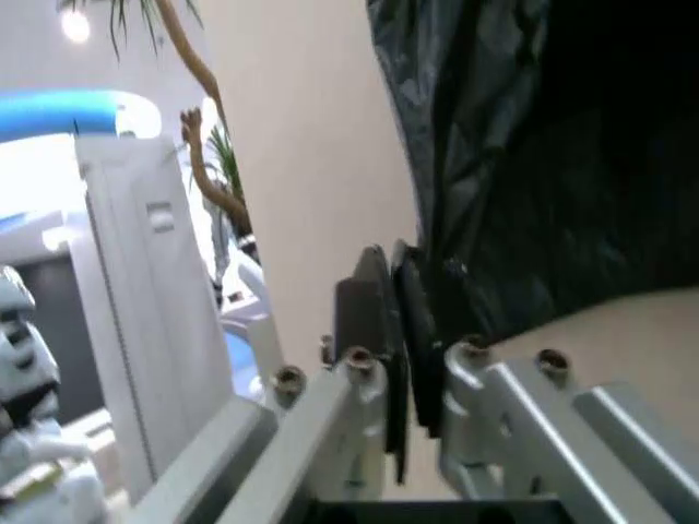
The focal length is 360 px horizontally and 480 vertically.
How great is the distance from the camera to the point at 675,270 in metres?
0.26

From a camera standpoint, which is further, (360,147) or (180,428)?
(180,428)

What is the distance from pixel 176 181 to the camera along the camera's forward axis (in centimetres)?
116.4

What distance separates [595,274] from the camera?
0.29 meters

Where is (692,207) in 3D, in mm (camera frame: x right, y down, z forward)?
(239, -28, 238)

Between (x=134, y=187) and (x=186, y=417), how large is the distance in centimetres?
55.2

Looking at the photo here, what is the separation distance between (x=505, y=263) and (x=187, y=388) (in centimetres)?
102.7

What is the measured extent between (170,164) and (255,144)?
26.86 inches

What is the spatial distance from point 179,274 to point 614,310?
1.12 metres

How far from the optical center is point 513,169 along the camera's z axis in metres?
0.30

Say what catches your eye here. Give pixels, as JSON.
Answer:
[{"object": "garbage bag", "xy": [502, 164]}]

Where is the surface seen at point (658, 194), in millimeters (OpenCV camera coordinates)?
(226, -37, 250)

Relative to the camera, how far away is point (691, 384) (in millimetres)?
268

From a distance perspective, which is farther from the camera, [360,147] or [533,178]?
[360,147]

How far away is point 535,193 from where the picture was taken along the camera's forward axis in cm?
29.8

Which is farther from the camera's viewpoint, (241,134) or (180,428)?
(180,428)

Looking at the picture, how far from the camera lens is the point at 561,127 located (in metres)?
0.28

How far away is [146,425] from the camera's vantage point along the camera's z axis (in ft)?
3.25
